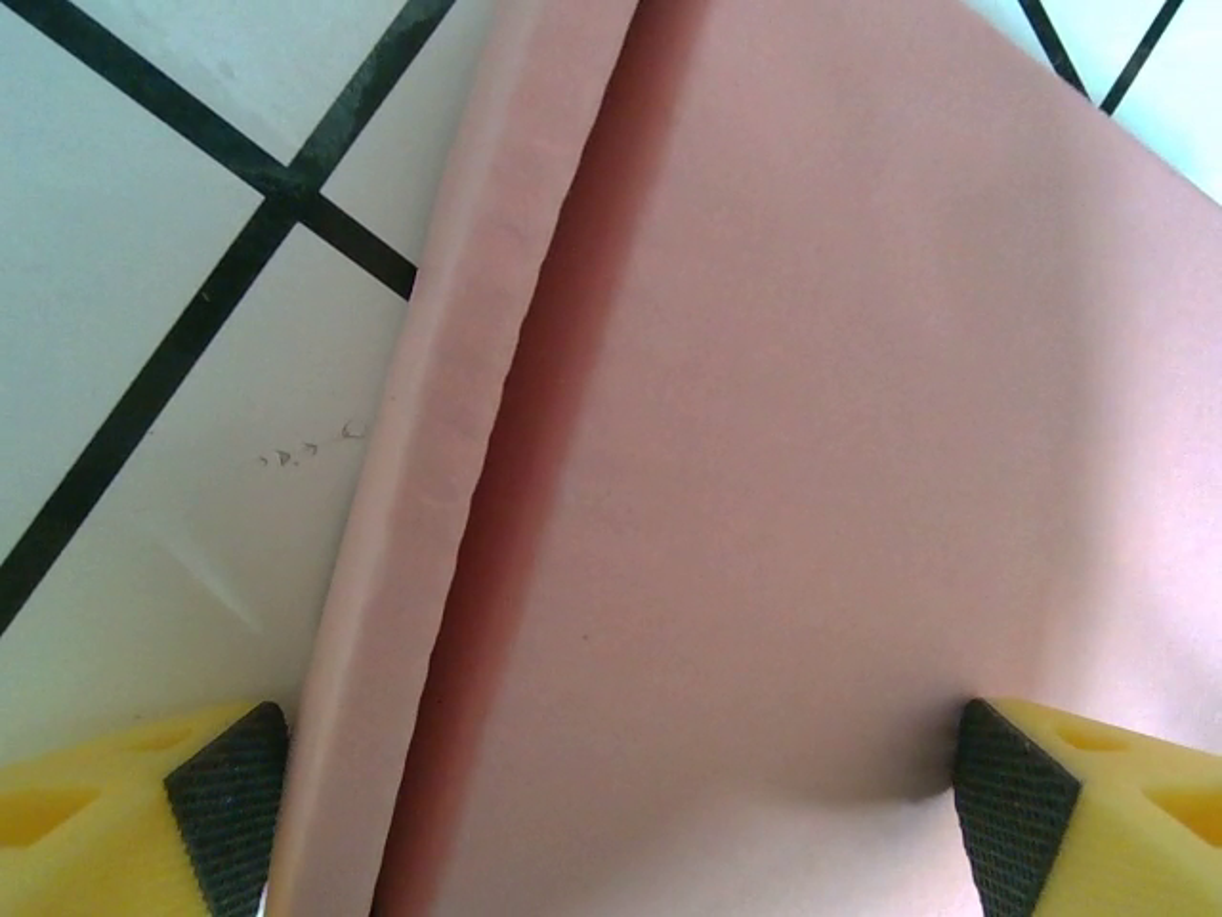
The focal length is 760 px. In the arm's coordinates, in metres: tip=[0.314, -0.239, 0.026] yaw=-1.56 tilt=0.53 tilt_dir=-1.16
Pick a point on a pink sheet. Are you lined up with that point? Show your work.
Pink sheet: pixel (854, 453)
Spot straight below the gripper: (573, 687)
Gap right in the image ≈ 0.049 m
Gap up in the image ≈ 0.027 m
Image right, in the arm's axes = (cos(yaw), sin(yaw)) = (cos(-1.56), sin(-1.56)) = (0.011, -1.000)
Image up, in the arm's axes = (-sin(yaw), cos(yaw)) = (1.000, 0.011)
Move = gap right × image right + gap up × image up = 0.049 × (0.011, -1.000) + 0.027 × (1.000, 0.011) = (0.028, -0.049) m
Goal = tip + move = (0.314, -0.239) + (0.028, -0.049) = (0.342, -0.288) m
Distance to move = √(0.028² + (-0.049)²) = 0.056 m
Lined up (within 0.02 m)? 0.056 ≥ 0.02, so no
